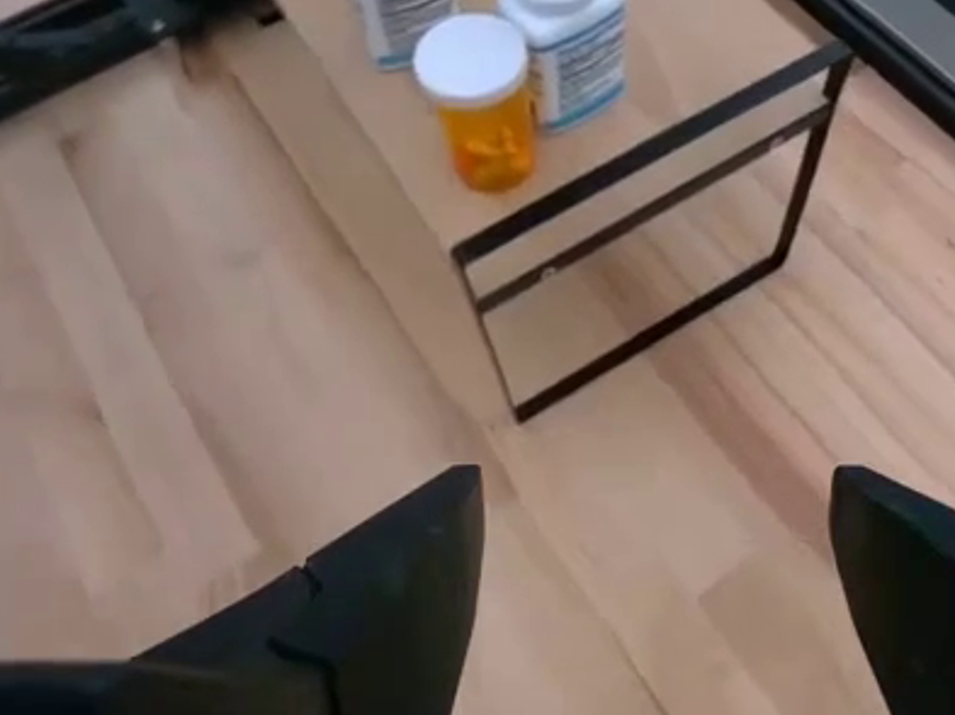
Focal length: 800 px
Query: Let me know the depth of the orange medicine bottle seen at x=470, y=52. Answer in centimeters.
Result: 31.5cm
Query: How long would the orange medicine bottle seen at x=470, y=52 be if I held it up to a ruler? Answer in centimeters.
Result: 7.6cm
